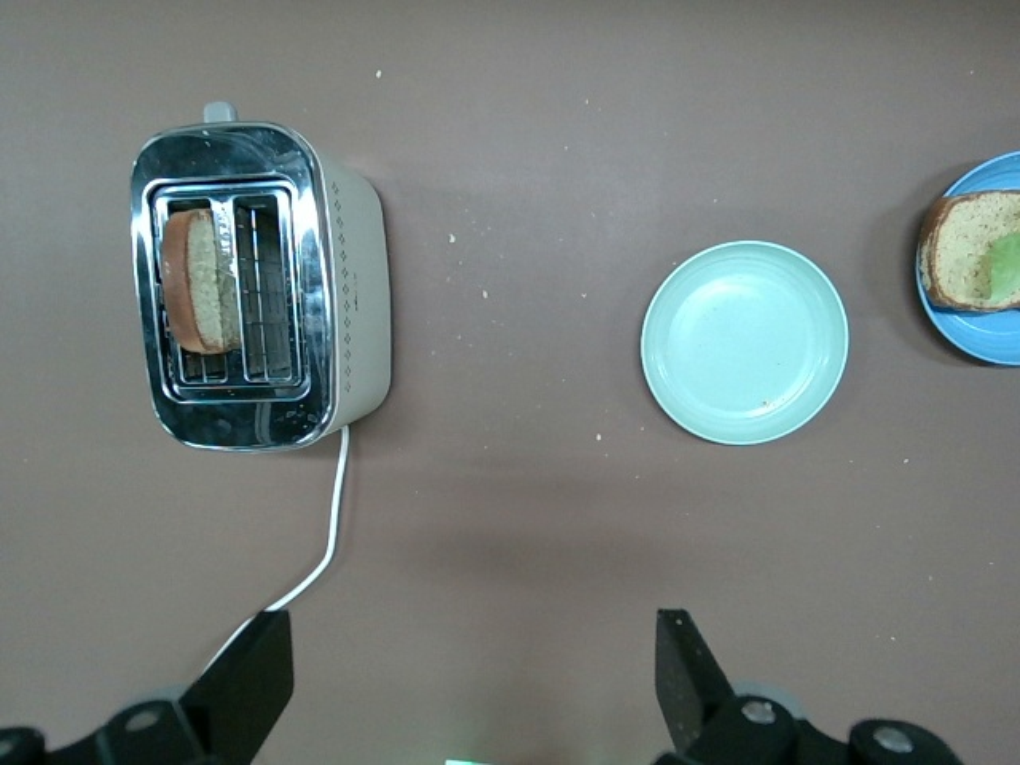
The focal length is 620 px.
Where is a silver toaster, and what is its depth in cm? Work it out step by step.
Position in the image: (295, 219)
Endpoints: (251, 122), (274, 448)
Size in pixels = √((274 − 251)² + (448 − 122)²) = 327 px
True size ≈ 24.2 cm
Distance = focal length × true size / size in pixels = 620 × 24.2 / 327 = 45.9 cm
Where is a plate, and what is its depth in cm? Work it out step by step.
Position in the image: (745, 335)
Endpoints: (641, 342), (848, 342)
Size in pixels = 848 − 641 = 207 px
True size ≈ 19.8 cm
Distance = focal length × true size / size in pixels = 620 × 19.8 / 207 = 59.3 cm
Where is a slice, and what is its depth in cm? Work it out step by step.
Position in the image: (196, 270)
Endpoints: (191, 211), (206, 352)
Size in pixels = √((206 − 191)² + (352 − 211)²) = 142 px
True size ≈ 10.0 cm
Distance = focal length × true size / size in pixels = 620 × 10.0 / 142 = 43.7 cm
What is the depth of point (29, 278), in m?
0.659
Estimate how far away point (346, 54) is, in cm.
61.0
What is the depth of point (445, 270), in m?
0.629
